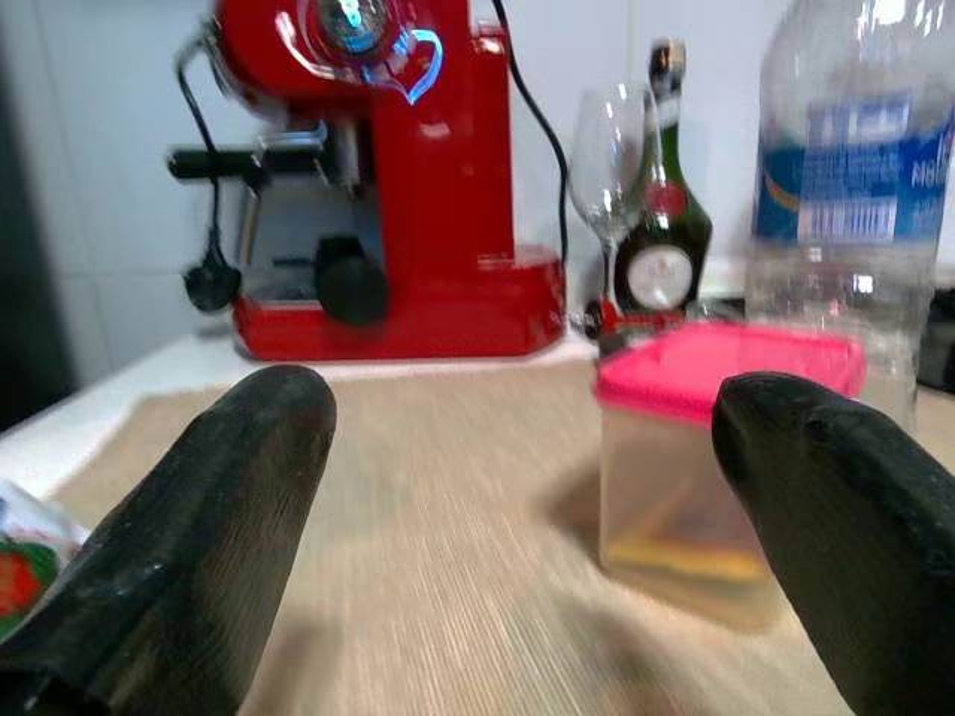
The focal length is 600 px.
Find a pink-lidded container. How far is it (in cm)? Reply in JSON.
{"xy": [678, 537], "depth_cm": 17.3}
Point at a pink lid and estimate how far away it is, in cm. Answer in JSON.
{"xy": [672, 376], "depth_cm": 17.5}
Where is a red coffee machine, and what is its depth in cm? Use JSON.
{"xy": [385, 93], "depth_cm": 41.6}
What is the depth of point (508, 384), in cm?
40.0
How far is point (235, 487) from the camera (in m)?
0.066
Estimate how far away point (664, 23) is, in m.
0.595
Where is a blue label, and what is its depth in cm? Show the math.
Location: (863, 182)
Edges: (855, 103), (855, 243)
Apparent size = 243 - 103 = 140 px
Actual size ≈ 4.6 cm
Distance from the camera = focal length · actual size / apparent size = 600 · 4.6 / 140 = 19.7 cm
